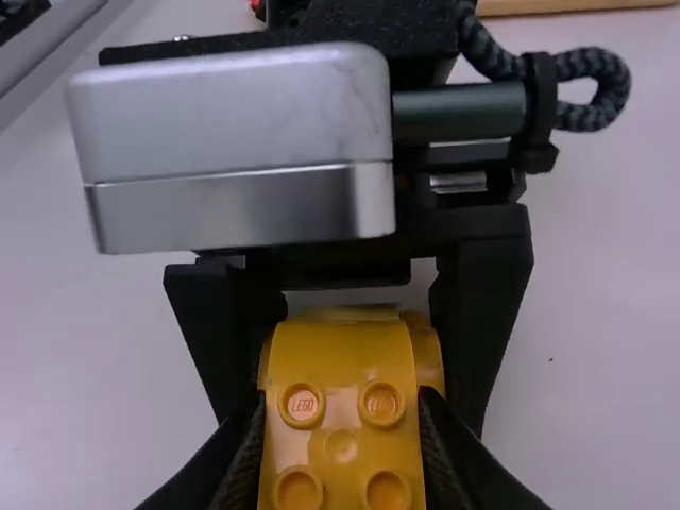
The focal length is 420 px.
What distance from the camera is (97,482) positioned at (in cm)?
14.4

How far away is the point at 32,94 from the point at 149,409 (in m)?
0.314

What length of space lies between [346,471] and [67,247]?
0.207 metres

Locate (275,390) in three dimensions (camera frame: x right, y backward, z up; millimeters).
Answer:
(-15, -93, -29)

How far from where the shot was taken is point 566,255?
0.185 meters

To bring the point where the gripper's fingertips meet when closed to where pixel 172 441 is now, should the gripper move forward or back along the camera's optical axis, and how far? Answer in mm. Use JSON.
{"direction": "forward", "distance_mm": 56}

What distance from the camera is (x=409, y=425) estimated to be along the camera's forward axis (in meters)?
0.089

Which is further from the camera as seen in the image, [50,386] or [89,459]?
[50,386]

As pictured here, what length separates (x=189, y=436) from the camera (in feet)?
0.497

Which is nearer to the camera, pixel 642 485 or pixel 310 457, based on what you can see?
pixel 310 457

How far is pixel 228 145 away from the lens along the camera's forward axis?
0.228ft

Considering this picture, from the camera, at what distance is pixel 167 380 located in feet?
0.547

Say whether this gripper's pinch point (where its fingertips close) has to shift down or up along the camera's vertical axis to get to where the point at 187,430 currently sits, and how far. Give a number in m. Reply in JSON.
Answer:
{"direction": "down", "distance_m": 0.028}

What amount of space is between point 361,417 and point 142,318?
0.137 metres

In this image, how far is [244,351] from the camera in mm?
116

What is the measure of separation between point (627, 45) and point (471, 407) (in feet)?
1.043

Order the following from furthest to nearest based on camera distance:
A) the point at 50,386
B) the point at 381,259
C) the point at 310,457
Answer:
the point at 50,386, the point at 381,259, the point at 310,457

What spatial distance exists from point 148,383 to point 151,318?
32mm

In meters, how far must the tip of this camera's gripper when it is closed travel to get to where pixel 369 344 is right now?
0.016

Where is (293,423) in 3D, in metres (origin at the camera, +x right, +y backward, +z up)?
(-0.010, -0.087, -0.034)

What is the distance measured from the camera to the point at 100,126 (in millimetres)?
70

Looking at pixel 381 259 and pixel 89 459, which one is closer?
pixel 381 259

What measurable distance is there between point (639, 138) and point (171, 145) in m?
0.256

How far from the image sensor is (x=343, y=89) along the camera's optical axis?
0.065m

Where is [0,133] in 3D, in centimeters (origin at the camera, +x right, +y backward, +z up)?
(-25.0, -30.3, 9.3)

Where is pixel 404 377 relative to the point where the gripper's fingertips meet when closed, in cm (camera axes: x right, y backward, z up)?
(1.3, 0.1, 0.8)

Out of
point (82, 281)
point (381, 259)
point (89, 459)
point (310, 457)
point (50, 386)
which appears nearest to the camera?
point (310, 457)
